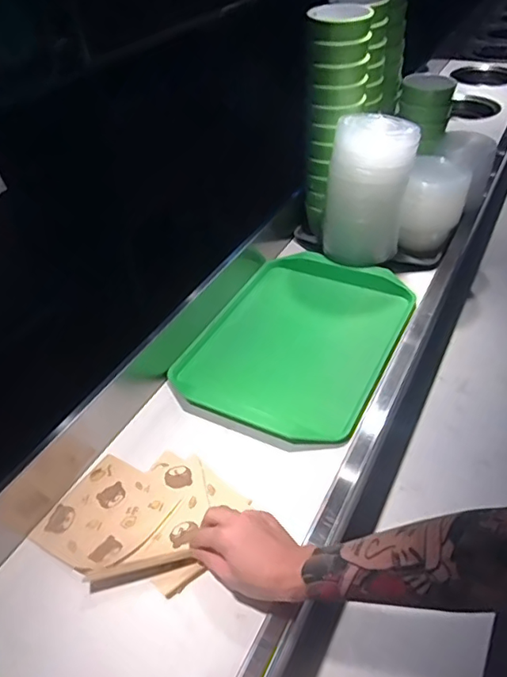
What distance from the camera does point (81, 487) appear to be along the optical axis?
27.22 inches

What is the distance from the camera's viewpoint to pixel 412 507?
781 millimetres

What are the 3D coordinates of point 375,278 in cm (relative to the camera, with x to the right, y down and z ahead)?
(22.5, -11.0, 98.0)

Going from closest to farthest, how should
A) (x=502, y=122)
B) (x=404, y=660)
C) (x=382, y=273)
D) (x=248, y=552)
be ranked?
(x=248, y=552) < (x=404, y=660) < (x=382, y=273) < (x=502, y=122)

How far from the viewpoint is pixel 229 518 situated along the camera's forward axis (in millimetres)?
556

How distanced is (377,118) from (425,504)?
2.118 ft

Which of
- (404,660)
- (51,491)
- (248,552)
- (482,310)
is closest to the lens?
(248,552)

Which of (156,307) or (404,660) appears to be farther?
(156,307)

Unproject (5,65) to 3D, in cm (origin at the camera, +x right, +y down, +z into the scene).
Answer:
(-43.7, -48.2, 94.3)

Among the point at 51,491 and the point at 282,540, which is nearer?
the point at 282,540

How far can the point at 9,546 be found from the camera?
65.0 centimetres

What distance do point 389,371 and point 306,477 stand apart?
0.22 metres

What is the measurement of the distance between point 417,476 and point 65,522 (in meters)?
0.51

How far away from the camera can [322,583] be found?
0.49 metres

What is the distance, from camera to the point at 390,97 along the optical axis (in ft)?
3.76

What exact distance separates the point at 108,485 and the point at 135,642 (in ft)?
0.63

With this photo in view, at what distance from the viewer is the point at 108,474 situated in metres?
0.71

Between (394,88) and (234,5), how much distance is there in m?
0.44

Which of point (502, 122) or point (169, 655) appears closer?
point (169, 655)

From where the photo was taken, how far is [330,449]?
0.72 meters

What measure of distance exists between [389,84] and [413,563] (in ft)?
3.26

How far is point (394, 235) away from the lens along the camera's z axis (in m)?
1.05

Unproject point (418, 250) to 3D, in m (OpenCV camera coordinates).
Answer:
(0.330, -0.175, 1.067)
